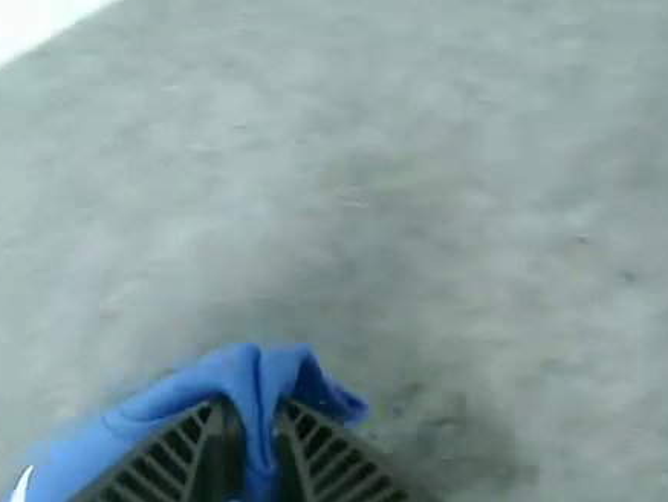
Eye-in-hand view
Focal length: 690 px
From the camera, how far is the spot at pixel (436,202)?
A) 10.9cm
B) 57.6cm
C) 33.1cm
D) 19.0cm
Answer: C) 33.1cm
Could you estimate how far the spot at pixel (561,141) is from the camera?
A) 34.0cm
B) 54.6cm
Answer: A) 34.0cm
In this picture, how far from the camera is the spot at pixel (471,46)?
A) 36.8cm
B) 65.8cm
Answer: A) 36.8cm
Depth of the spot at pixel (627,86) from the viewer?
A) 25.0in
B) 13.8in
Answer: B) 13.8in
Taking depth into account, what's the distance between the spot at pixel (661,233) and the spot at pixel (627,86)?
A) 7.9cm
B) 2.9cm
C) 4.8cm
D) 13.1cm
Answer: A) 7.9cm
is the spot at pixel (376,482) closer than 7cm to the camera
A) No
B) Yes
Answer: A) No
